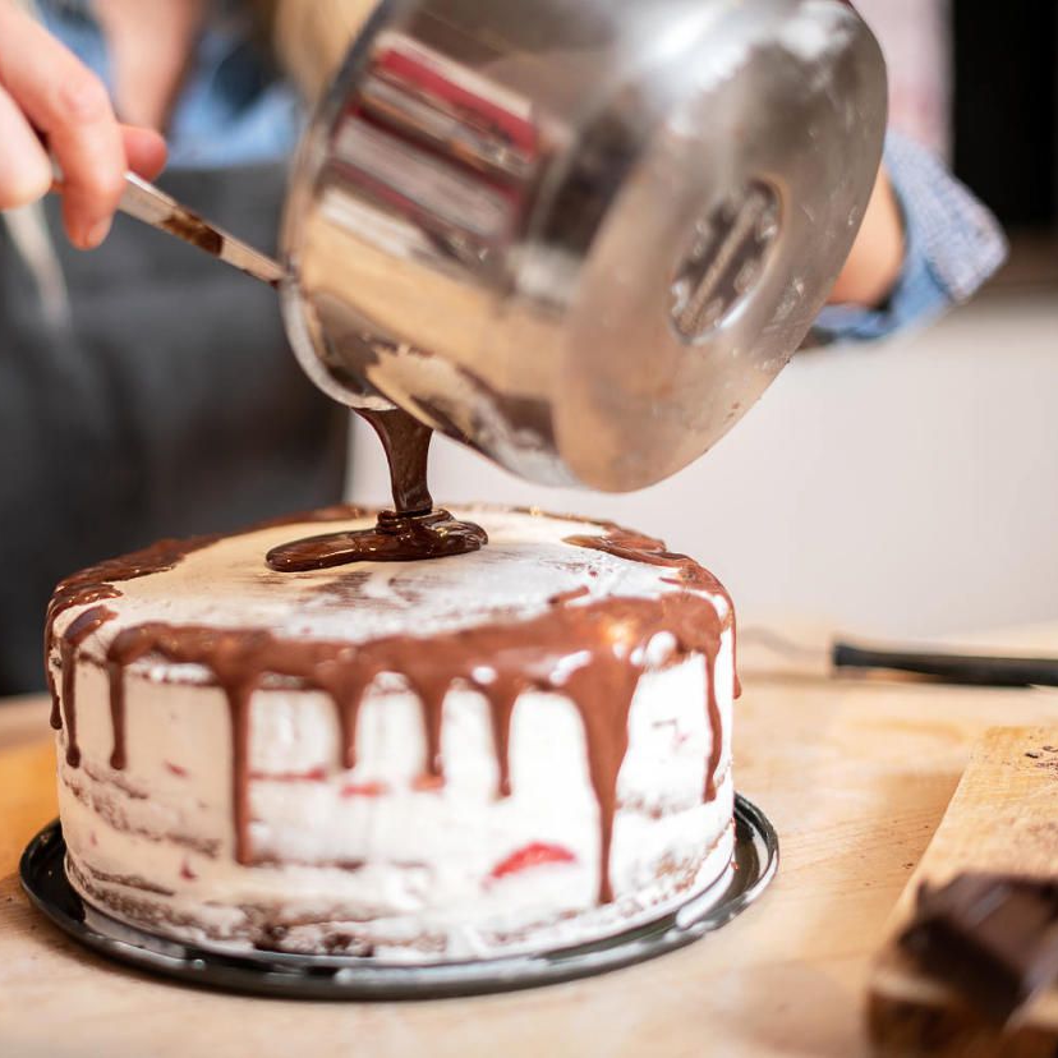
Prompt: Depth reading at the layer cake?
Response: 78.0 centimetres

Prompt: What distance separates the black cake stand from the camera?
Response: 77.2 centimetres

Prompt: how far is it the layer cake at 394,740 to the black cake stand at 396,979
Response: 8.0 centimetres

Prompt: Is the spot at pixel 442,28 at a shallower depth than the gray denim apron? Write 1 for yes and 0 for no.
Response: 1

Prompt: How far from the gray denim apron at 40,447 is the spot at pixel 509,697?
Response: 56.1 centimetres

